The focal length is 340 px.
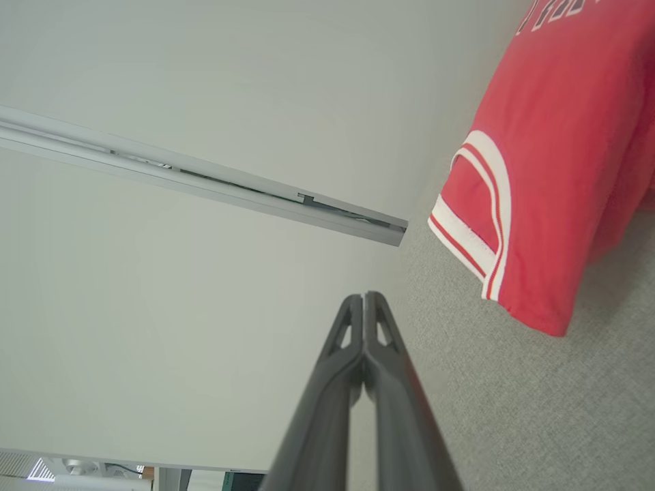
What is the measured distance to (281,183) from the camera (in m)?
0.734

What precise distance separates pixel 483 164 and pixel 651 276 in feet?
0.342

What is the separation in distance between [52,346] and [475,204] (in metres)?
1.102

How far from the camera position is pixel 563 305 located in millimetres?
138

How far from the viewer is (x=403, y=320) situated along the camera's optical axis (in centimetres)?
35.9

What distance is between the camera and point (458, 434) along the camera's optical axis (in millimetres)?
225

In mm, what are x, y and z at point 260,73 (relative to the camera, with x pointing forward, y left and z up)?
(643, 119, 310)

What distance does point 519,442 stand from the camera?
0.177 meters

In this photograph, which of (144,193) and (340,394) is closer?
(340,394)

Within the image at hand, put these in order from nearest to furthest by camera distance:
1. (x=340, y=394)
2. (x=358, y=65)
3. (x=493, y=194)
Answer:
1. (x=340, y=394)
2. (x=493, y=194)
3. (x=358, y=65)

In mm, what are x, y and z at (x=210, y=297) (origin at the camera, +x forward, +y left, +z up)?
(846, 285, -129)

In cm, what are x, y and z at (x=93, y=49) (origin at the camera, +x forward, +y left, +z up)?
(61.9, 39.6, 33.3)

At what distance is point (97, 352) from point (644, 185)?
1115 mm

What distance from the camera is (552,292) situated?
5.54 inches

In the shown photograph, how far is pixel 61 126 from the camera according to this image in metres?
0.679

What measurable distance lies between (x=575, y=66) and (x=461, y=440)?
0.766 ft

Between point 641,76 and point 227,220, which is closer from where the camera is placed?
point 641,76

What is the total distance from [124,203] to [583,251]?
817 mm

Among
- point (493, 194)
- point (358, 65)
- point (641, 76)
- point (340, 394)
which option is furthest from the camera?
point (358, 65)

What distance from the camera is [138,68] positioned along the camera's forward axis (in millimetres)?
636

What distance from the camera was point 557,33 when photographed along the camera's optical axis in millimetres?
163

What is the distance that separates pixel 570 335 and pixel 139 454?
133.8cm

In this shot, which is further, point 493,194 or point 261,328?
point 261,328
